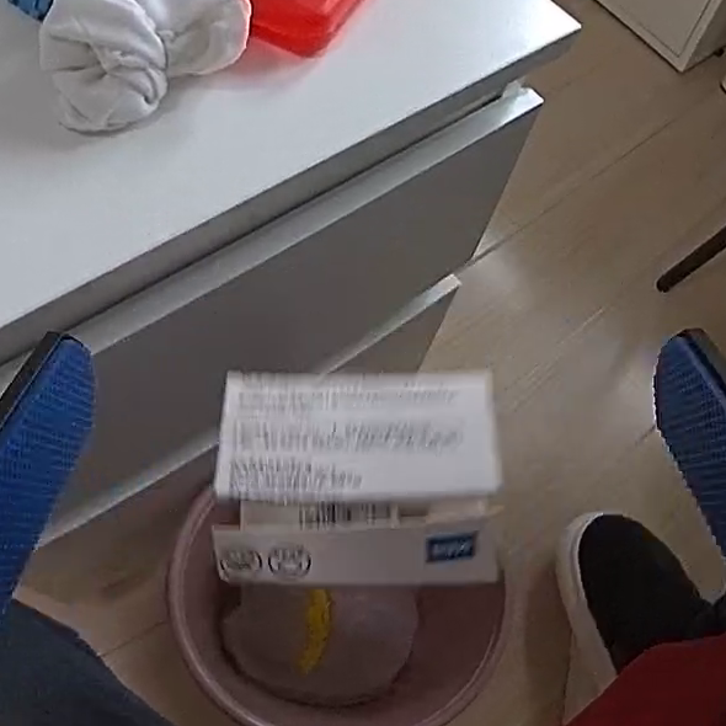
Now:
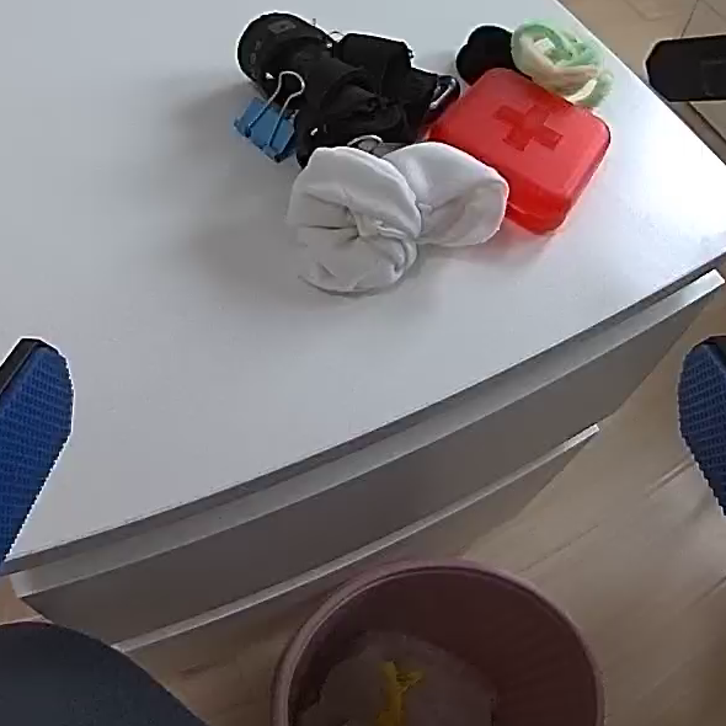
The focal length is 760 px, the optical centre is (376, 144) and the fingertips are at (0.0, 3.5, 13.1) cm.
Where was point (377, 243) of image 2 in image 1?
[121, 75]
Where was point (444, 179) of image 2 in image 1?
[184, 3]
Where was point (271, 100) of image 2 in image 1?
out of view
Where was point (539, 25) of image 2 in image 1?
out of view
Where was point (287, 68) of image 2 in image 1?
out of view
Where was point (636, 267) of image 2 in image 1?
[419, 81]
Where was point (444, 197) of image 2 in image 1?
[185, 21]
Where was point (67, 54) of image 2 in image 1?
out of view
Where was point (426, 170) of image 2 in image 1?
out of view
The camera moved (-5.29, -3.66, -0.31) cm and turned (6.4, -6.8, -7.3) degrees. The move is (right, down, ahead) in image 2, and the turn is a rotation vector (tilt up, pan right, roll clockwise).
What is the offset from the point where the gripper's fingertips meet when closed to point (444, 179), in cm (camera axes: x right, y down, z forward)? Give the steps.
Match in image 1: (184, 3)
Lens distortion: small
Without the rotation = (184, 3) rotated by (-6.4, 6.8, 7.3) degrees = (293, 75)
Parallax in x = 293 - 444 = -151 px
Pixels from centre = 293 - 376 = -83 px
Depth = (focal length * move right - pixels from centre * move ahead) / parallax = (760 * (-5.29) - (-83) * (-0.31)) / (-151) = (-4020.4 - 25.73) / (-151) = -4046.13 / (-151) = 26.8 cm
Right of the camera = (x - centre x) * depth / focal length = (444 - 376) * 26.8 / 760 = 2.4 cm
Down from the camera = (y - centre y) * depth / focal length = (179 - 144) * 26.8 / 760 = 1.2 cm
Offset = (right, down, depth) - fingertips = (2.4, 1.2, 26.8) - (0.0, 3.5, 13.1) = (2.4, -2.3, 13.7) cm
Between the fingers? no
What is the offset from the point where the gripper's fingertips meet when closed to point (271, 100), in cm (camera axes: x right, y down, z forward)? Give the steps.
Match in image 1: out of view, so can't triangulate
Depth ~ 29.7 cm
Right of the camera = (x - centre x) * depth / focal length = (271 - 376) * 29.7 / 760 = -4.1 cm
Down from the camera = (y - centre y) * depth / focal length = (100 - 144) * 29.7 / 760 = -1.7 cm
Offset = (right, down, depth) - fingertips = (-4.1, -1.7, 29.7) - (0.0, 3.5, 13.1) = (-4.1, -5.2, 16.6) cm
Between the fingers? no
